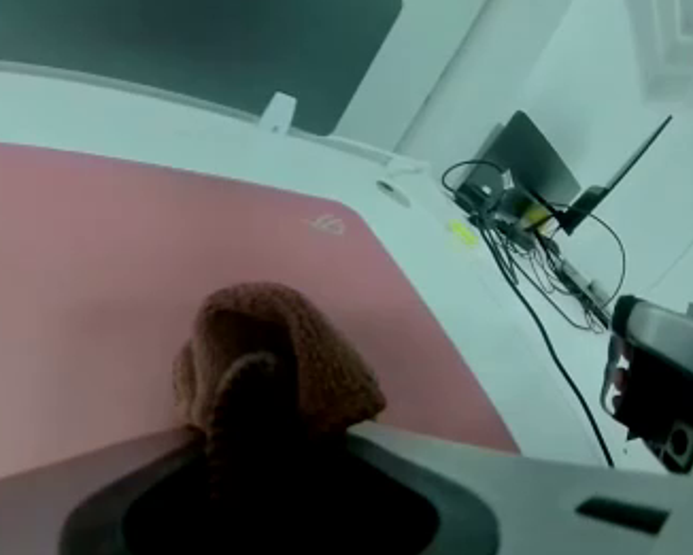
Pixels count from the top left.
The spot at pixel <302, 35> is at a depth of 34.4 cm.
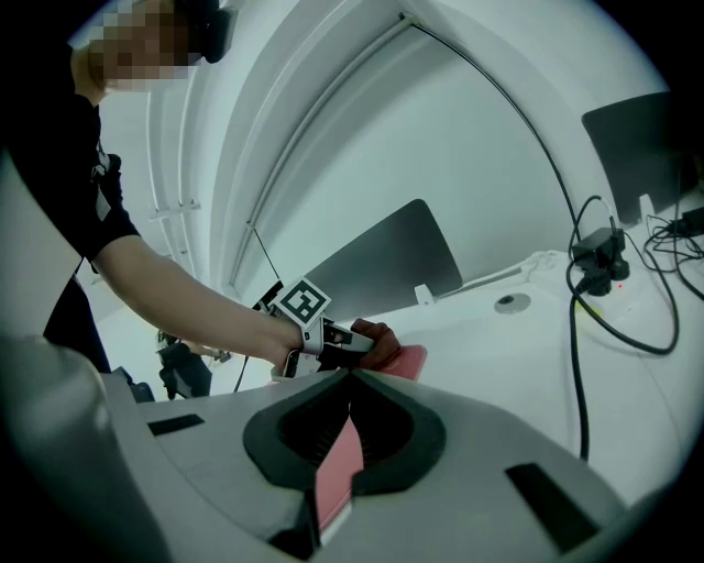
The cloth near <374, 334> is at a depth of 30.0 cm.
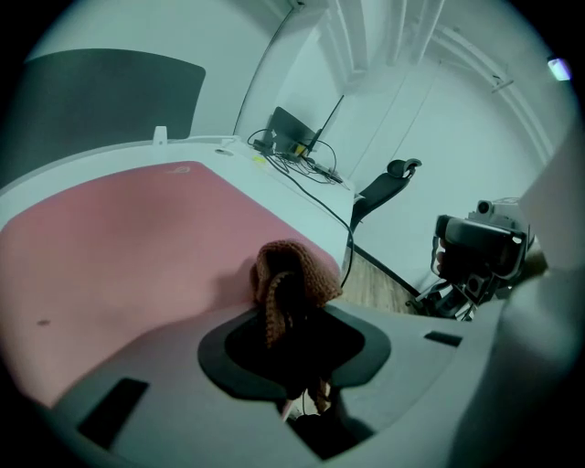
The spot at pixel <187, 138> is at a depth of 34.7 cm.
